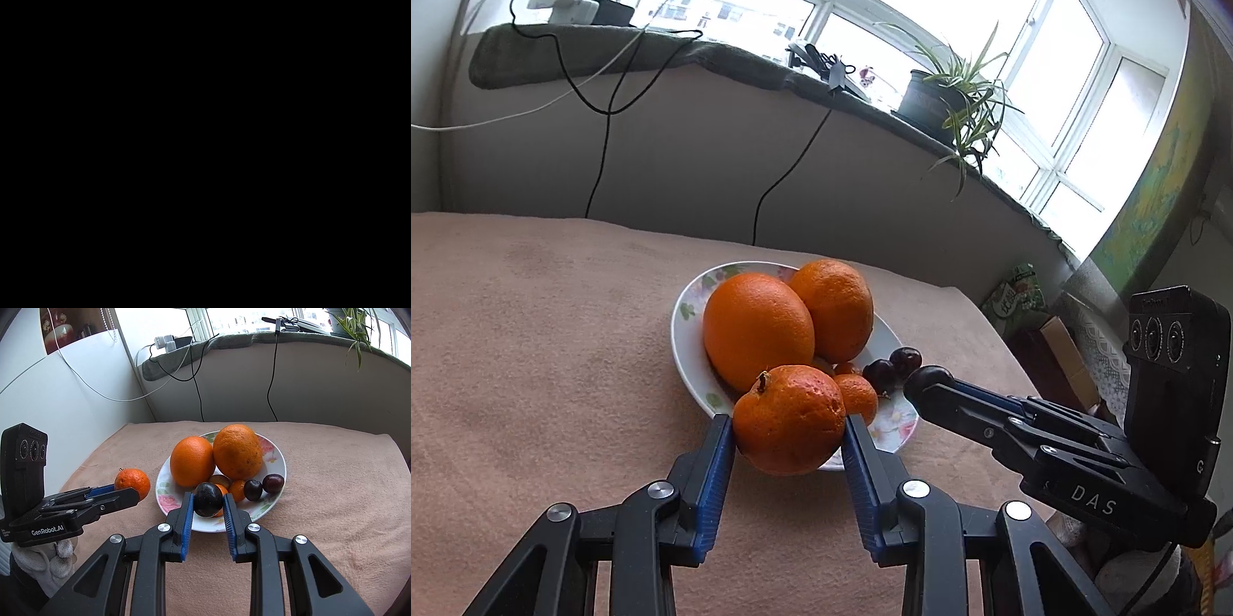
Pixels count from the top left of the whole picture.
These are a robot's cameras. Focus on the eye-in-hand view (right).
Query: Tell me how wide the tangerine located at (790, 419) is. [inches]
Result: 1.5 in wide.
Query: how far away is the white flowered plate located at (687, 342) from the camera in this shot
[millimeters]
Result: Looks like 198 mm.
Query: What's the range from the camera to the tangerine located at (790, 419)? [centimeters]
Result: 10.5 cm.
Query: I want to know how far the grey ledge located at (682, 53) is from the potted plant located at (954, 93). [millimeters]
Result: Straight line: 410 mm.
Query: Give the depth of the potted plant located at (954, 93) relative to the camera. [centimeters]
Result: Roughly 41.2 cm from the viewpoint.
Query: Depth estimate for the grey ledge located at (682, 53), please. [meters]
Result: The camera is 0.291 m from the grey ledge located at (682, 53).
